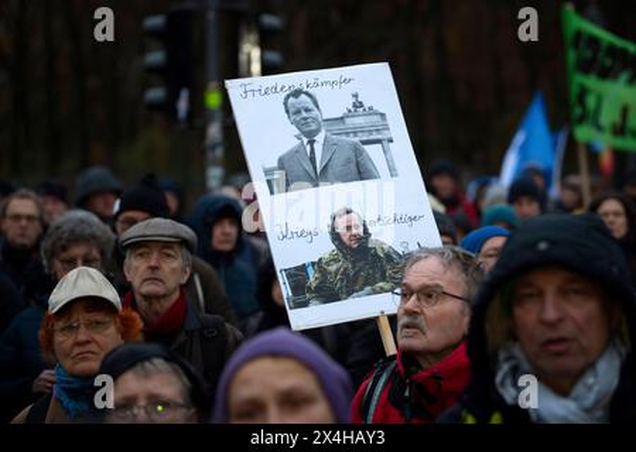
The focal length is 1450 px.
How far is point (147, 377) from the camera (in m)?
4.270
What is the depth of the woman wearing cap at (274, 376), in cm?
354.3
